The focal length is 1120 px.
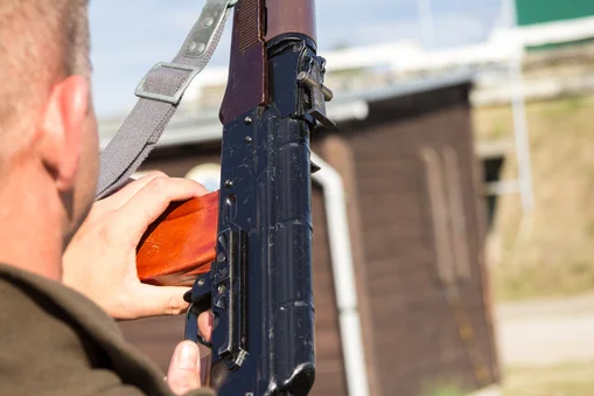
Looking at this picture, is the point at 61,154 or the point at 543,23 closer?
the point at 61,154

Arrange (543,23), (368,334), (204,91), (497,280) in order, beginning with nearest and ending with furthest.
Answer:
(368,334)
(204,91)
(497,280)
(543,23)

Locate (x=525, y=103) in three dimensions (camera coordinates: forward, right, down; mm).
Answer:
(28468, 5790, -2393)

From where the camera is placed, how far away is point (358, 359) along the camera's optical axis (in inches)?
442

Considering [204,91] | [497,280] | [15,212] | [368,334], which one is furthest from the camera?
[497,280]

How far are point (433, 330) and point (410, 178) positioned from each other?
1946 mm

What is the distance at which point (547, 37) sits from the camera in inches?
1138

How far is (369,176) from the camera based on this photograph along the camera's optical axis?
42.0 feet

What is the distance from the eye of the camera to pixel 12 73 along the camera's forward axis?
4.14 feet

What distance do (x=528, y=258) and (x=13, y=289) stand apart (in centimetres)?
2584

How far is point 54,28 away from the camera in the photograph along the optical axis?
1.31m

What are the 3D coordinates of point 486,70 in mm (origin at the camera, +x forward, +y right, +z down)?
(18424, 3099, -2086)

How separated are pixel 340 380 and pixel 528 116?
18.4m

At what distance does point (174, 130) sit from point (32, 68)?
967cm

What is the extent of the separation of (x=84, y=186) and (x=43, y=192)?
10 cm

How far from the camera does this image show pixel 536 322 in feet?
70.9

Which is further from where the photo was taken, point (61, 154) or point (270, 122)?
point (270, 122)

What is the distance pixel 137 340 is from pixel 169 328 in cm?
37

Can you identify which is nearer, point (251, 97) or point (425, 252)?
point (251, 97)

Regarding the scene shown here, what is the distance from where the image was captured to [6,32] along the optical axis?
1261mm

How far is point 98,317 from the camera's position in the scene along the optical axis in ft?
4.07

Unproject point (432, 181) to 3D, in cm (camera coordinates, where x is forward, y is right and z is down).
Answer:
(1452, 175, -21)

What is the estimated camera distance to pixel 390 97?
13.4 metres
